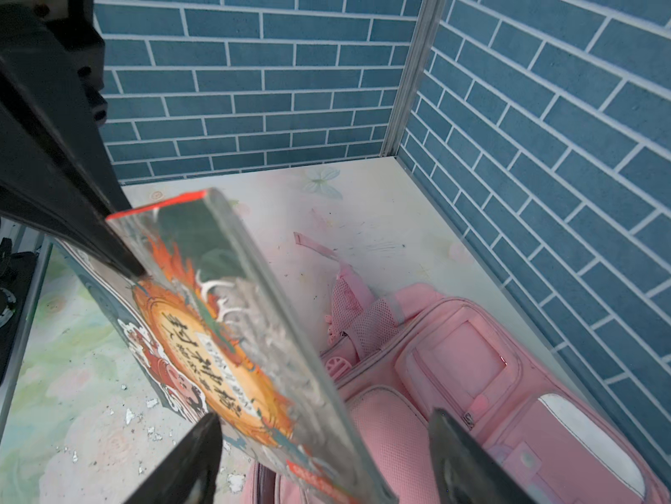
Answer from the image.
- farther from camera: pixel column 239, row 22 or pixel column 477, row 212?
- pixel column 477, row 212
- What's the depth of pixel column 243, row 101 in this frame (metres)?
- roughly 0.583 m
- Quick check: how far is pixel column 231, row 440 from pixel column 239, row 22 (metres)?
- roughly 0.591 m
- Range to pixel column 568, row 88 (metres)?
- roughly 0.418 m
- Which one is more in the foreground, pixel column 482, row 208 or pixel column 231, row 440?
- pixel column 231, row 440
